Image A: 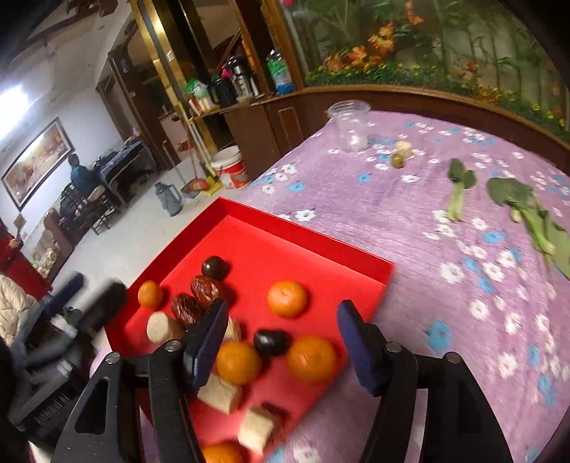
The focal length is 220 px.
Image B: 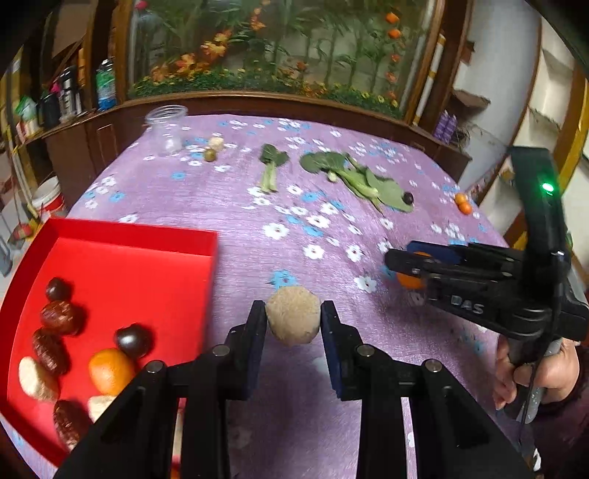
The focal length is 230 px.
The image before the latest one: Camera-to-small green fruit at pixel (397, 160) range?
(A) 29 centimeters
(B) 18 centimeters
(A) 29 centimeters

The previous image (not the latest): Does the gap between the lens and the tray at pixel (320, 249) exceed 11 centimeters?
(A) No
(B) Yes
(B) Yes

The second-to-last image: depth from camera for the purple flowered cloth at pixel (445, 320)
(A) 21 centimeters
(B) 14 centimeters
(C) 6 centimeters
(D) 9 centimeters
(B) 14 centimeters

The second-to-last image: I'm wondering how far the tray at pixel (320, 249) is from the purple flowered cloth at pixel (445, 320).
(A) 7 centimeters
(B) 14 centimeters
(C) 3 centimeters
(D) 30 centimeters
(B) 14 centimeters

